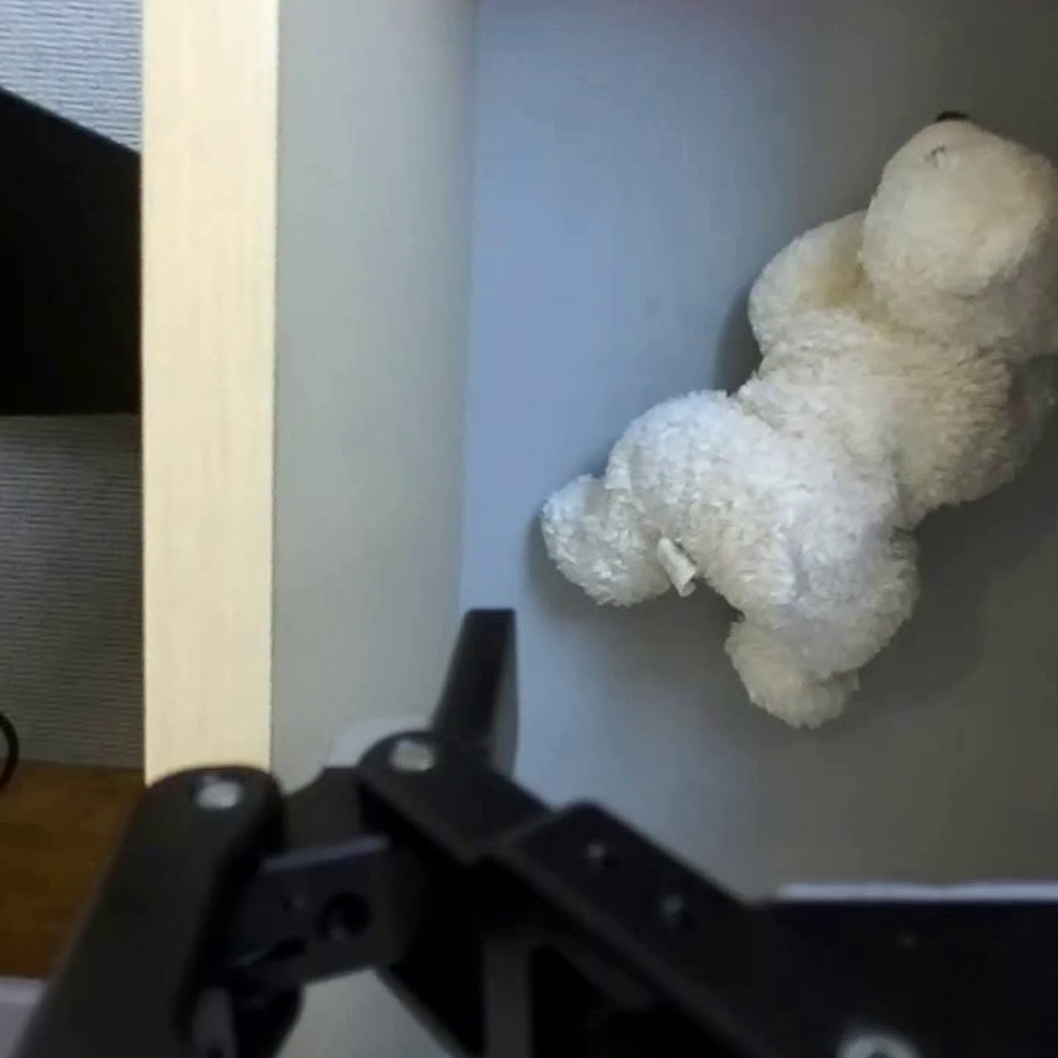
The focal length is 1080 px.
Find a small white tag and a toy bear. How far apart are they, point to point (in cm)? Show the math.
Small white tag: at (676, 566), depth ≈ 33.8 cm
Toy bear: at (823, 443), depth ≈ 31.1 cm
Gap in the image plane ≈ 5.4 cm
Depth gap = 33.8 - 31.1 = 2.7 cm
Total distance = √(gap in the image plane² + depth gap²) = √(5.4² + 2.7²) = 6.0 cm
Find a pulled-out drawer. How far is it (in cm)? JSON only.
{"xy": [209, 366], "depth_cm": 21.1}
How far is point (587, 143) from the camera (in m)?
0.374
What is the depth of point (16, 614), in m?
1.035
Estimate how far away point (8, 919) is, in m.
1.064
